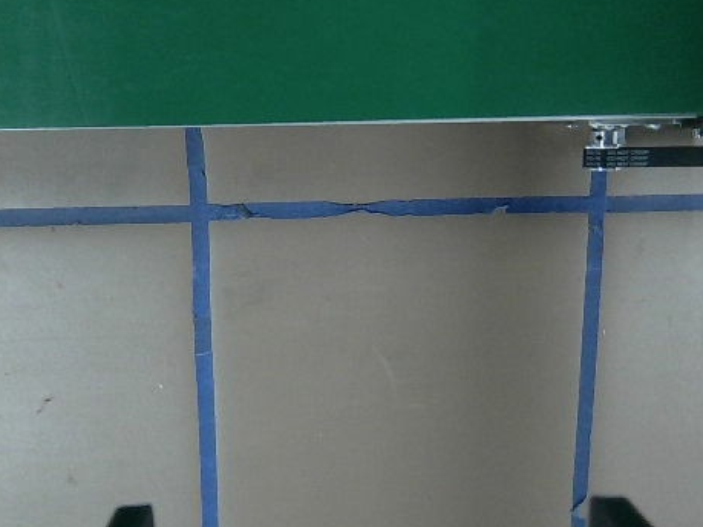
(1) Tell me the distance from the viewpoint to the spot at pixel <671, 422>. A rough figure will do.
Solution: 47 centimeters.
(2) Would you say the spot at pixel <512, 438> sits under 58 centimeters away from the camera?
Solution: Yes.
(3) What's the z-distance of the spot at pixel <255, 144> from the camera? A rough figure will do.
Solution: 41 centimeters.
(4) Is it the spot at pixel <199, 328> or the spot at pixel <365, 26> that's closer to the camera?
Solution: The spot at pixel <365, 26>.
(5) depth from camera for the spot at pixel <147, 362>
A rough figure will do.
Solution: 42 centimeters.
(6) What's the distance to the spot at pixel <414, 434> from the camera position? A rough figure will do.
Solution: 45 centimeters.
